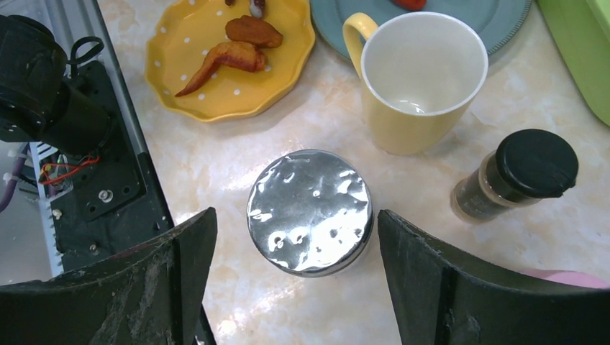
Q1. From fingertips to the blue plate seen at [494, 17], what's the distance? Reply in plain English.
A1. The separation between the fingertips and the blue plate seen at [494, 17] measures 30.2 cm.

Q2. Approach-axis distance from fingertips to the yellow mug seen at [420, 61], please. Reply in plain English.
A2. Measured along the approach axis, the fingertips are short of the yellow mug seen at [420, 61] by 14.9 cm.

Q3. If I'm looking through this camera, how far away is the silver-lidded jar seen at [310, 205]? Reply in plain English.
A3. Seen from the camera, the silver-lidded jar seen at [310, 205] lies at a depth of 13.7 cm.

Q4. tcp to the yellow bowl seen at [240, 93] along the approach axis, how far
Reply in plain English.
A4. Measured along the approach axis, the fingertips are short of the yellow bowl seen at [240, 93] by 20.1 cm.

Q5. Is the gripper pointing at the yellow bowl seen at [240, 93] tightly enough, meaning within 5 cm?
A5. Nope

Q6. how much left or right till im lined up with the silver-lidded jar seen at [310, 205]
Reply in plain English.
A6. The horizontal offset in the image from the tool tip to the silver-lidded jar seen at [310, 205] is 0.6 cm right.

